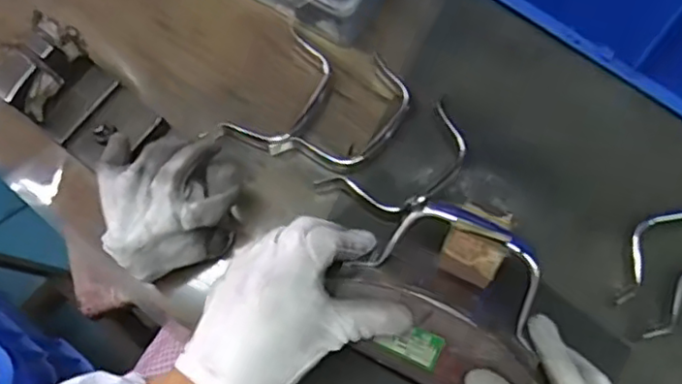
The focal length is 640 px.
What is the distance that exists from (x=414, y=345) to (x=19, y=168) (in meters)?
0.33

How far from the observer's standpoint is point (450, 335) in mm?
361

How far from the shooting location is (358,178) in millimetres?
468

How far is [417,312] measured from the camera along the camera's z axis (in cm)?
37.1

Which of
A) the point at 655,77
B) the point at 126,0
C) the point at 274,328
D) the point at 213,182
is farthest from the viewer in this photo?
the point at 126,0

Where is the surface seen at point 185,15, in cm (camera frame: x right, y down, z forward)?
(-13.1, -14.9, 54.4)

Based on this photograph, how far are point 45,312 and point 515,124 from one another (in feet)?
3.58

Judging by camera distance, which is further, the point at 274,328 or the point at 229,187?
the point at 229,187

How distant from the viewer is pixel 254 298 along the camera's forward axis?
13.84 inches

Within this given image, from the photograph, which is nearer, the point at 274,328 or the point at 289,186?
the point at 274,328

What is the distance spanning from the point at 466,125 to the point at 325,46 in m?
0.12

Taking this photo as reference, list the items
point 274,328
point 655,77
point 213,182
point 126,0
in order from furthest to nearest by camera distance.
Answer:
point 126,0 > point 655,77 > point 213,182 > point 274,328

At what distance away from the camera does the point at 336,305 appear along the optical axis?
367 millimetres

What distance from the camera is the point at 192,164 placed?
0.42m

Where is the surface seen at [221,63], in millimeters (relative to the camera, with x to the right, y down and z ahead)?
(-95, -102, 511)

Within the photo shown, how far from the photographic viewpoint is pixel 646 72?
471 millimetres

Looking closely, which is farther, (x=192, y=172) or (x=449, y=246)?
(x=192, y=172)

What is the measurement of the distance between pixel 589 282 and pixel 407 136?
165 mm

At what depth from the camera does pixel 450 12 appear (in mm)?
519

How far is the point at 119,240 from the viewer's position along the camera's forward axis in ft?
1.32

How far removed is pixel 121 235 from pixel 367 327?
16.5 centimetres

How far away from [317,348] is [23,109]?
0.26 meters

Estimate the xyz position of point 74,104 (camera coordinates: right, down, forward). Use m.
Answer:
(-0.197, -0.065, 0.476)
